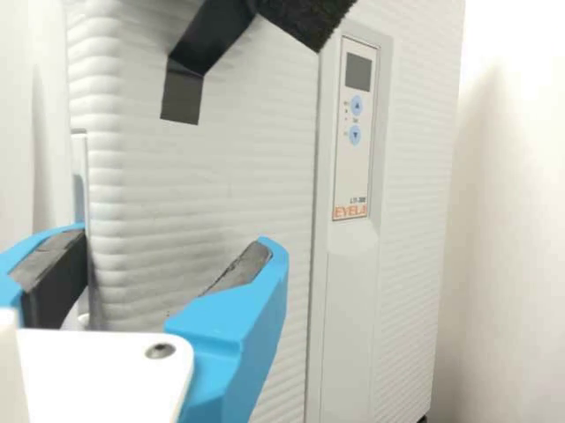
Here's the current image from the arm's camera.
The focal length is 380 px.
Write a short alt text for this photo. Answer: Blue gripper jaws facing a white lab appliance
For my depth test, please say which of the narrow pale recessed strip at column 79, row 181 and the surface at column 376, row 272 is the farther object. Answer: the surface at column 376, row 272
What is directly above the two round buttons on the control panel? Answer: A small dark display screen
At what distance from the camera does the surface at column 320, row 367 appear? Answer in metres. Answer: 0.153 metres
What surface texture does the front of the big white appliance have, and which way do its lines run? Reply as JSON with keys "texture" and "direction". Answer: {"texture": "ribbed", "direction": "horizontal"}
